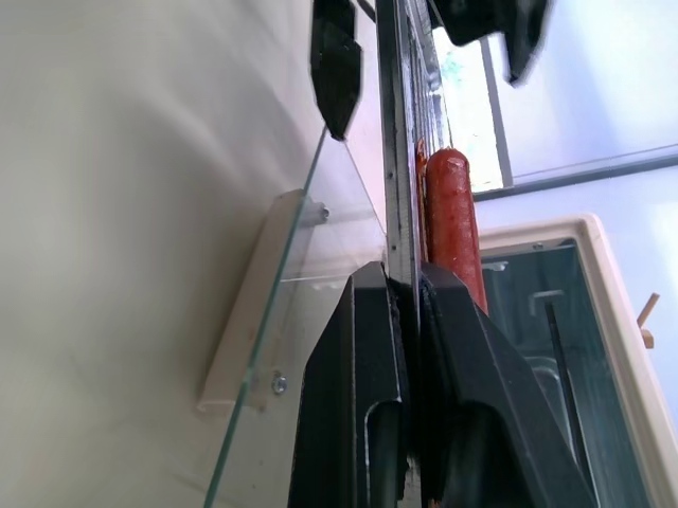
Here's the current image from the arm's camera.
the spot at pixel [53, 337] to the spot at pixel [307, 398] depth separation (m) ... 0.07
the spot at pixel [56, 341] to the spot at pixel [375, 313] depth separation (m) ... 0.06
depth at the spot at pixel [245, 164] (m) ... 0.24
